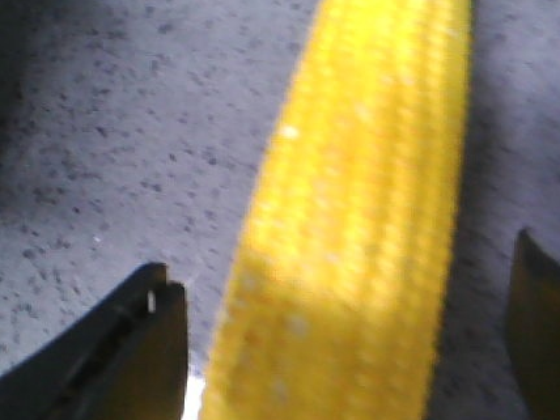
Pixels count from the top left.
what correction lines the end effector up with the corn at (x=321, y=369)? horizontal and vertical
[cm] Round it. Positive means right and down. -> (0, 2)
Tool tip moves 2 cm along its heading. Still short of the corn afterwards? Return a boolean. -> false
